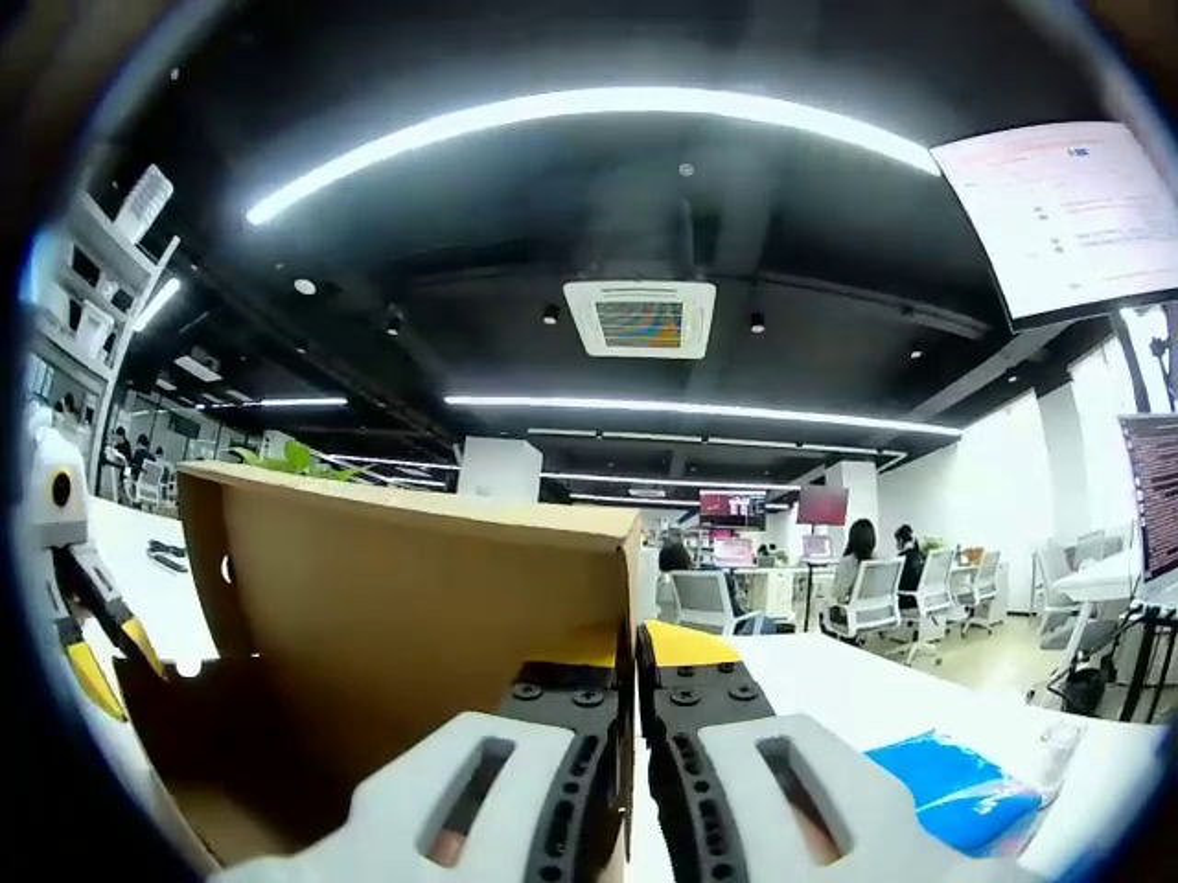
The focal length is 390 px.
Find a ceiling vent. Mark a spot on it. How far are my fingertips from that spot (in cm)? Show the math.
Where the fingertips would meet: pixel (651, 605), depth ≈ 12.8 cm
Ceiling vent: pixel (628, 321), depth ≈ 259.8 cm
Ahead = object depth - fingertip depth = 259.8 - 12.8 = 247.0 cm
Right of the fingertips ≈ 5.4 cm
Down from the fingertips ≈ -93.6 cm
Straight-line distance = √(ahead² + right² + down²) = √(247.0² + 5.4² + (-93.6)²) = 264.2 cm
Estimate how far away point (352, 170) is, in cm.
125.8
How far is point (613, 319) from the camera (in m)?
2.591
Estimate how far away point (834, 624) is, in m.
2.414
